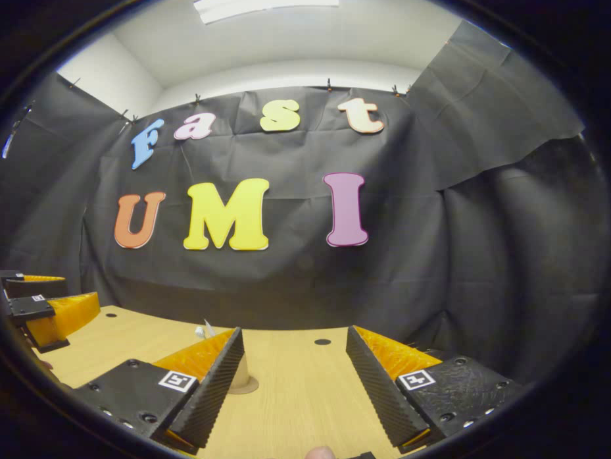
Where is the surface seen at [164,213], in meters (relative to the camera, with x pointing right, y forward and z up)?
(-0.642, 0.816, 0.092)

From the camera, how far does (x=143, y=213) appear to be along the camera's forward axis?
0.821 m

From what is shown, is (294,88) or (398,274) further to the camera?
(294,88)

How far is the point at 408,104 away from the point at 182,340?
159.9cm

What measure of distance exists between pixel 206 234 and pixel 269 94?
92.8 cm

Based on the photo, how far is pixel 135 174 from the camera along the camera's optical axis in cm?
88.4

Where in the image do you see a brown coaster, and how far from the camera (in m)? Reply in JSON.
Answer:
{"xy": [249, 388], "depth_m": 0.314}

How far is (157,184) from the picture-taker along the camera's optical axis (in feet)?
2.818

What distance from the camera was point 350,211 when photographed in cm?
76.2

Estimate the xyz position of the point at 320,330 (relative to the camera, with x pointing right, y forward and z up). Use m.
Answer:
(0.062, 0.723, -0.432)

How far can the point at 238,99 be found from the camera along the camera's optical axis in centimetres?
95.0

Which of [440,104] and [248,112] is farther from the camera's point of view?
[248,112]

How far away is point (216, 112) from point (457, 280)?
4.863 feet

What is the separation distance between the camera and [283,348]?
56.5 cm

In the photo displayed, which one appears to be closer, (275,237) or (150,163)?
(275,237)

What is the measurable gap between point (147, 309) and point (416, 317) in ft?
3.763

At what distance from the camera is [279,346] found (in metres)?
0.574

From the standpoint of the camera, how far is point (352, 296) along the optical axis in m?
0.741
